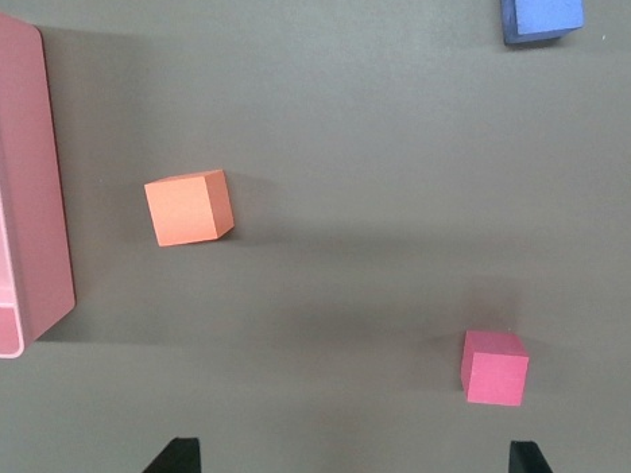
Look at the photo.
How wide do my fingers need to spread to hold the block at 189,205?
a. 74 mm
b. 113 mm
a
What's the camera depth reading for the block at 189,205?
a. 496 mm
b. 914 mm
a
